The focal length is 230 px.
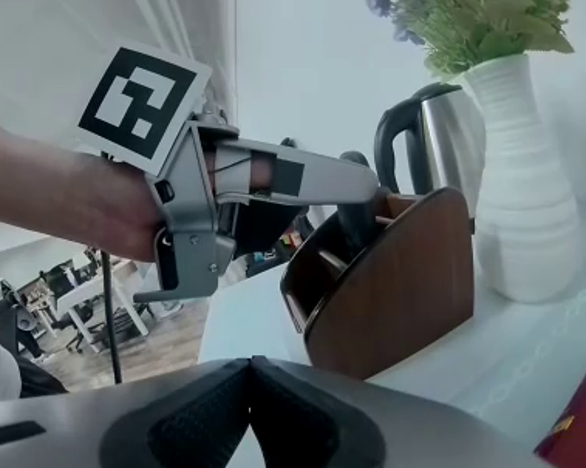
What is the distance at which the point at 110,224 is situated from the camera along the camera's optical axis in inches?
4.60

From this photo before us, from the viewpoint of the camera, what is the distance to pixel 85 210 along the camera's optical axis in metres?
0.105

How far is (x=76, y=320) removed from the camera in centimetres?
180.6

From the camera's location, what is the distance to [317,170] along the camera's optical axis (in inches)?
5.47

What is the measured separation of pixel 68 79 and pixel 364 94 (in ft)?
12.765

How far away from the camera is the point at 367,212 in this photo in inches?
6.52

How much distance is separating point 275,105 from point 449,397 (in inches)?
69.94

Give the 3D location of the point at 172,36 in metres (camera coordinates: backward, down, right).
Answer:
(-1.797, -2.065, -1.138)

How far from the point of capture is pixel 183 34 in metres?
1.845

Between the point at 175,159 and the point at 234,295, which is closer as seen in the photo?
the point at 175,159

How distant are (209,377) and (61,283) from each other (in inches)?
134.38

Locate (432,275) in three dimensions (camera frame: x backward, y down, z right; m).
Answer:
(-0.164, 0.030, 0.104)

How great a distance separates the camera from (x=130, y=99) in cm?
9.2

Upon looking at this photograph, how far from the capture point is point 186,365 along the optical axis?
1382 millimetres

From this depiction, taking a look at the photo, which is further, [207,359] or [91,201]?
[207,359]

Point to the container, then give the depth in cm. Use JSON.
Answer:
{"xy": [399, 288], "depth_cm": 15.9}

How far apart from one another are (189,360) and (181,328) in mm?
594

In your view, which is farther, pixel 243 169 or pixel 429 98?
pixel 429 98
